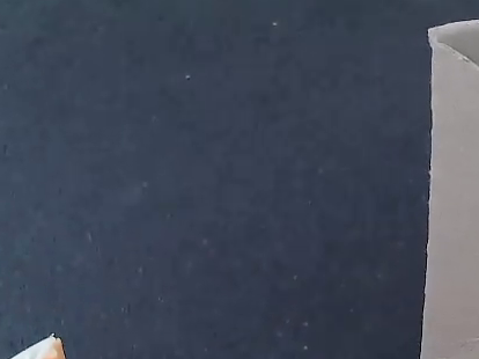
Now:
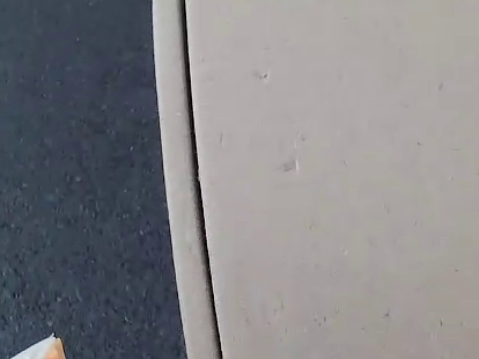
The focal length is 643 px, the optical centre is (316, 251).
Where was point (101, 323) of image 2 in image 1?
out of view
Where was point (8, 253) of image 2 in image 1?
out of view
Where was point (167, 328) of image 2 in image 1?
out of view
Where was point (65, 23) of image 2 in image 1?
[295, 181]
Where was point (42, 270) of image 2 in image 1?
out of view
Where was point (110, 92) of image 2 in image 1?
[335, 257]
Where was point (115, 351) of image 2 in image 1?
out of view
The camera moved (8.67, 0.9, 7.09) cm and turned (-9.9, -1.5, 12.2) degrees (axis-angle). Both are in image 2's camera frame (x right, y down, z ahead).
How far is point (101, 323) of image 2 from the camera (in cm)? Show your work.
Match in image 1: out of view, so can't triangulate
Depth ≈ 19.8 cm
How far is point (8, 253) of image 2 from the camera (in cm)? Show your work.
Match in image 1: out of view, so can't triangulate
Depth ≈ 20.0 cm
